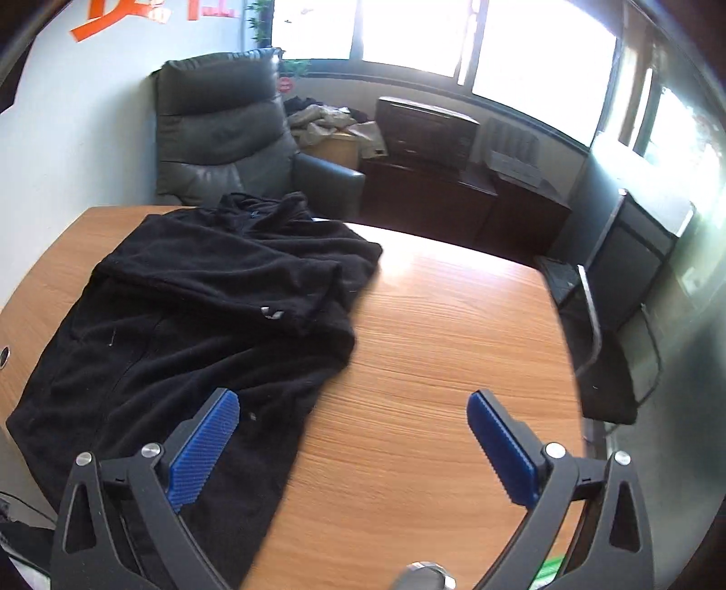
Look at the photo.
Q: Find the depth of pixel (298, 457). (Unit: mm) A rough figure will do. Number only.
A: 273
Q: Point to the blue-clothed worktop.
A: Can't see any blue-clothed worktop.
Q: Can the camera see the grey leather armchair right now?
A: Yes.
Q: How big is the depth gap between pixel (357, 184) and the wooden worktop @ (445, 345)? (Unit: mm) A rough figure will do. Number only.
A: 603
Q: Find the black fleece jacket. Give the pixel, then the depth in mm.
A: (195, 318), 350mm
